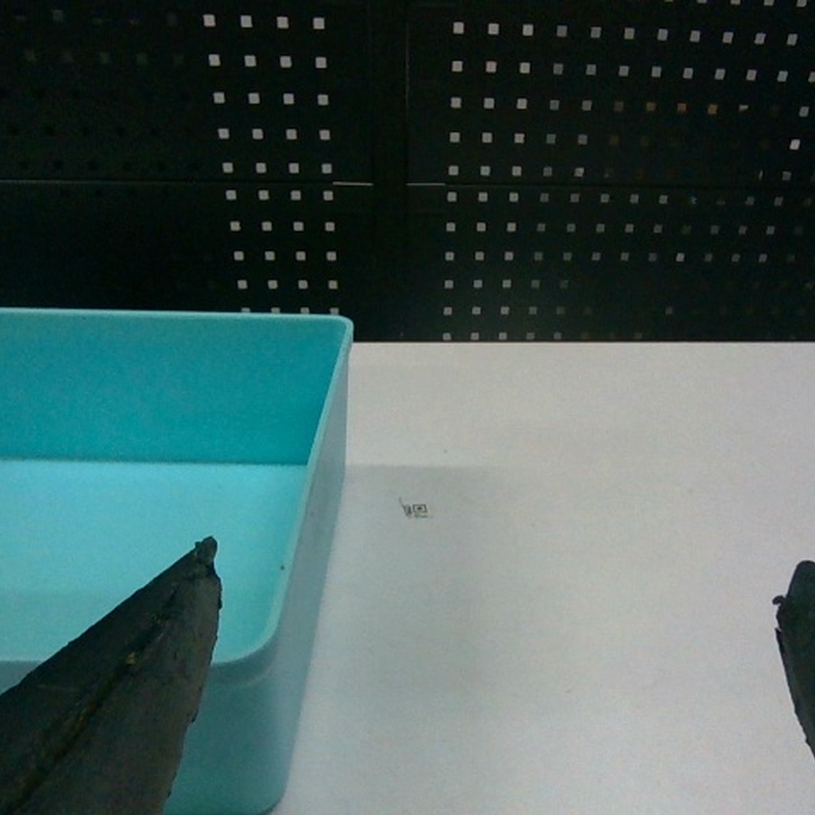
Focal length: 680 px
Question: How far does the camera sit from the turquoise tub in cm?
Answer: 37.5 cm

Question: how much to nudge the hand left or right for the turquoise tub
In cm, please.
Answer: left 24.9 cm

